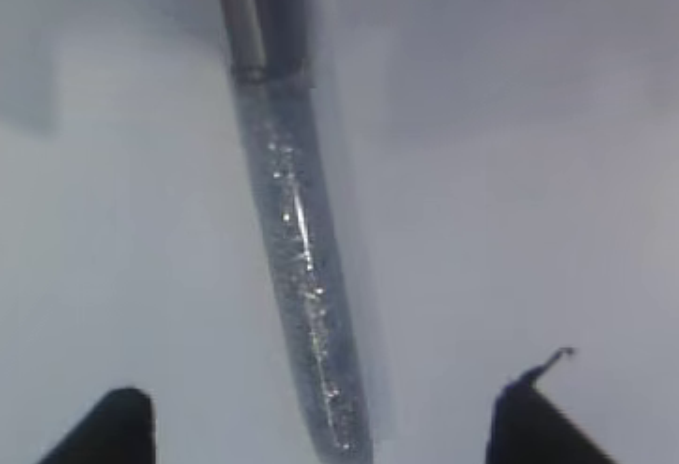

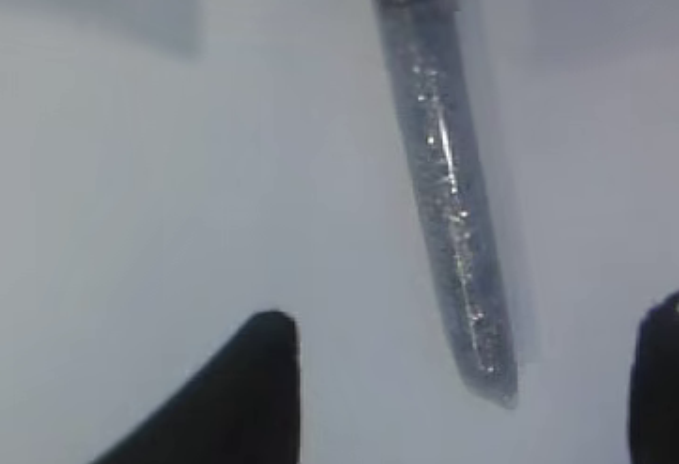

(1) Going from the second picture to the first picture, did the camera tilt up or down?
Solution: Up.
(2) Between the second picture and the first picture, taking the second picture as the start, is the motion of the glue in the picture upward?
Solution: No.
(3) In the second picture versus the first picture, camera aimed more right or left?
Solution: Left.
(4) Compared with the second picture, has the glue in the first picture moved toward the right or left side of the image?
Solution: Left.
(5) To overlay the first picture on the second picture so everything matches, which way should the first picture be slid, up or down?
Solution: Up.
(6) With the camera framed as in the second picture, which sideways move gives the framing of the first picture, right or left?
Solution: Right.
